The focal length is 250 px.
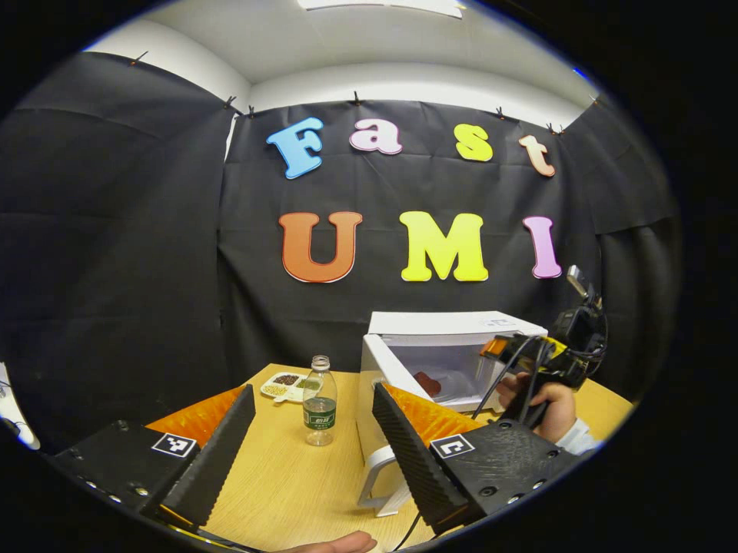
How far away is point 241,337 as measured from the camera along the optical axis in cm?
80.1

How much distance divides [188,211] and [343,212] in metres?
0.561

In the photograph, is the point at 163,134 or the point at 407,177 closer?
the point at 163,134

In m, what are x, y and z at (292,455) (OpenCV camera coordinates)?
(-0.114, 0.365, 0.311)

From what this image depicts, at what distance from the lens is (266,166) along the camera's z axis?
33.76 inches

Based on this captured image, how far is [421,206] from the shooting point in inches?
35.21

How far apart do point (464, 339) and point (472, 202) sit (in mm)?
686

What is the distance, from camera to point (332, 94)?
94.1 centimetres

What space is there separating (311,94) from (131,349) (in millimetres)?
1513

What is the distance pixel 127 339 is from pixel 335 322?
27.45 inches

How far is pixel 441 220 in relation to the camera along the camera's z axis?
2.922ft

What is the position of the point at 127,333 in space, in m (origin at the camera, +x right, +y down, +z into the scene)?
(-0.673, 0.191, 0.427)

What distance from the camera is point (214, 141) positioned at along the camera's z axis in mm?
702

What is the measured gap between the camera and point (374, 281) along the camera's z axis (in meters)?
0.858

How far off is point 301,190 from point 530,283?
0.991 metres

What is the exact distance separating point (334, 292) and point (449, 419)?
0.763 metres

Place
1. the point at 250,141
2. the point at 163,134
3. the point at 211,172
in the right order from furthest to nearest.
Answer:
the point at 250,141
the point at 211,172
the point at 163,134

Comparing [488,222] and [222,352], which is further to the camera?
[488,222]

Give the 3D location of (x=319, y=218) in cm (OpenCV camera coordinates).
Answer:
(-17.7, -24.5, 87.1)

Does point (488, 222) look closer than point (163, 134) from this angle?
No

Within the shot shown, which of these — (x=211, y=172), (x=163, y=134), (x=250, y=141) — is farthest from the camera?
(x=250, y=141)

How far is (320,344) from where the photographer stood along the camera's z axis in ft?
2.705

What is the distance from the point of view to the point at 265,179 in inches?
33.45
